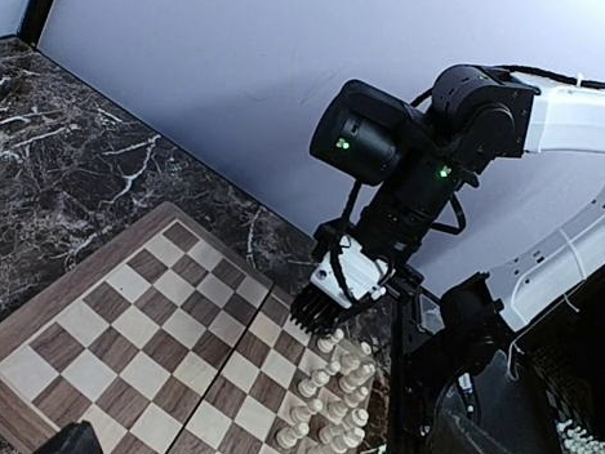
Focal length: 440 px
I need the actual distance from the spot at pixel (507, 19) to the spot at pixel (405, 443), not the on-screen one.
About 21.1 inches, straight-line.
Note to self: check how much farther the spot at pixel (534, 228) is from the camera than the spot at pixel (434, 216).
About 11.4 inches.
Distance of the spot at pixel (23, 320) from the lens?
Roughly 10.3 inches.
how far away is the spot at pixel (163, 246) from the camera in this shot
Depth: 15.8 inches.
